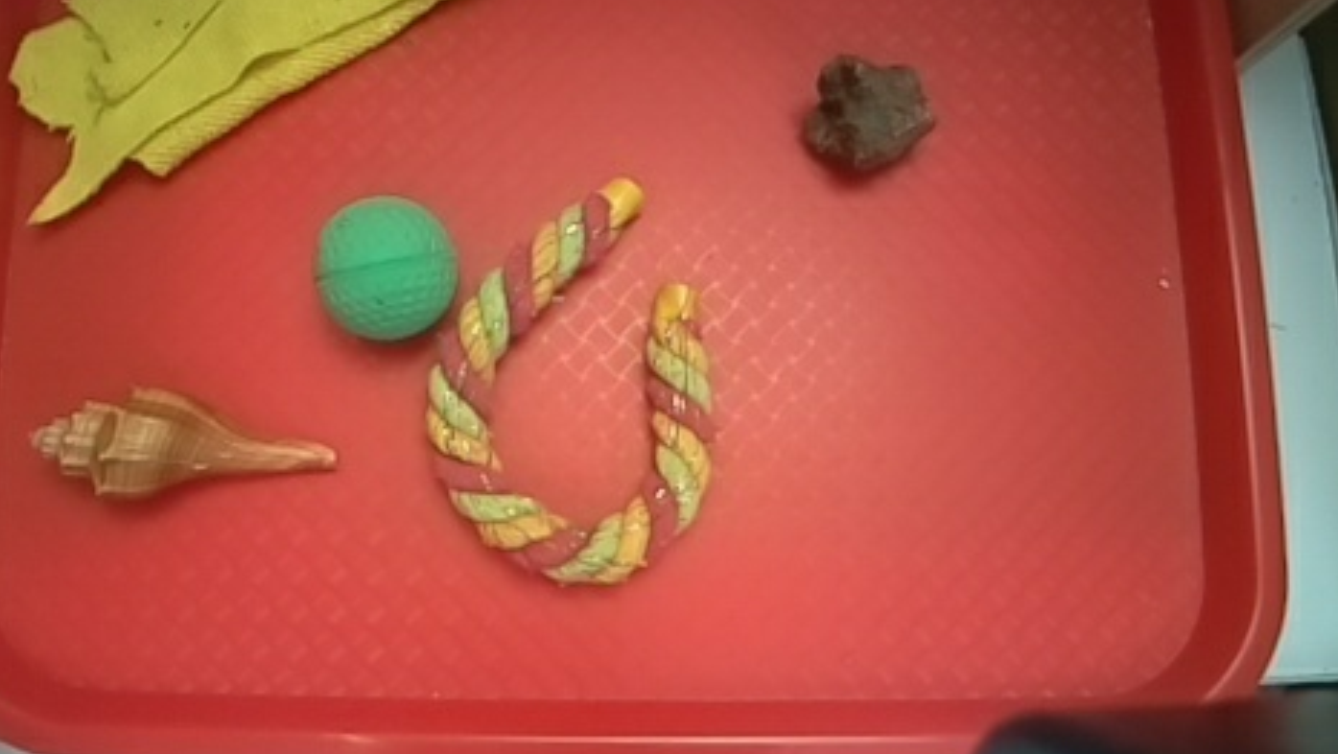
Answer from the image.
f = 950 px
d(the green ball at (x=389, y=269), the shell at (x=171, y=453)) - 8.0 centimeters
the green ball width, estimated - 3.7 centimeters
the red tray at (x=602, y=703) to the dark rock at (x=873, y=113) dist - 18.3 centimeters
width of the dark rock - 3.1 centimeters
